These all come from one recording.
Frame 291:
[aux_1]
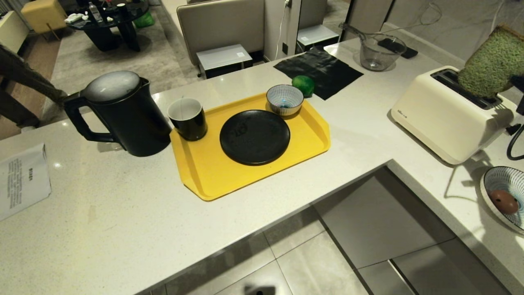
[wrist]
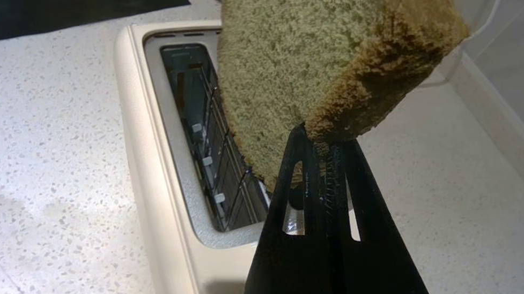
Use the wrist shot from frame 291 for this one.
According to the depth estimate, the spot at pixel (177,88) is 0.220 metres from the camera.
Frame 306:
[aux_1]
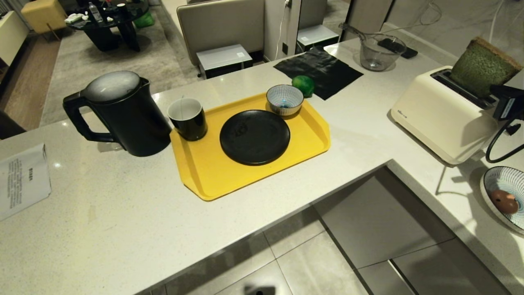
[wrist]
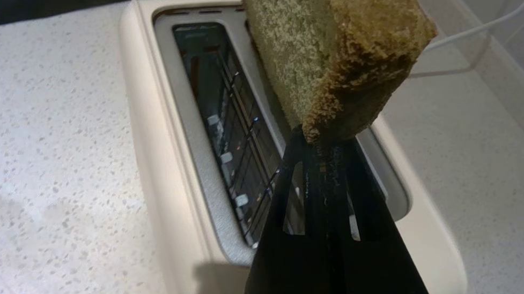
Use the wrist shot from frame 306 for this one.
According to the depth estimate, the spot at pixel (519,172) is 0.410 metres from the camera.
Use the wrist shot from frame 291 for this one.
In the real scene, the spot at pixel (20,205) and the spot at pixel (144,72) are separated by 0.196 metres, point to point.
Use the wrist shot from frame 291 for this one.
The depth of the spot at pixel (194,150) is 0.194 metres.
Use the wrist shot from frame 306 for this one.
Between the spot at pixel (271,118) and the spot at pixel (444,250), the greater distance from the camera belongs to the spot at pixel (271,118).
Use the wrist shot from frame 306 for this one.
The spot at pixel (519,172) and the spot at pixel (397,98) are 0.178 metres apart.
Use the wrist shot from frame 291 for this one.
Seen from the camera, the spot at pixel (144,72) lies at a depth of 0.213 metres.
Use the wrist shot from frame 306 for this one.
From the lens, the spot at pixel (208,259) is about 0.129 metres away.
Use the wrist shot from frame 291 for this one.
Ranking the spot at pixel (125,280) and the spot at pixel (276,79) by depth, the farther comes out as the spot at pixel (125,280).
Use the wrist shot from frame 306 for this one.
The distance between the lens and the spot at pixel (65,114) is 0.335 metres.
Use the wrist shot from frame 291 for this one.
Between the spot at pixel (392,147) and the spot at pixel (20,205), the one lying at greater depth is the spot at pixel (392,147).
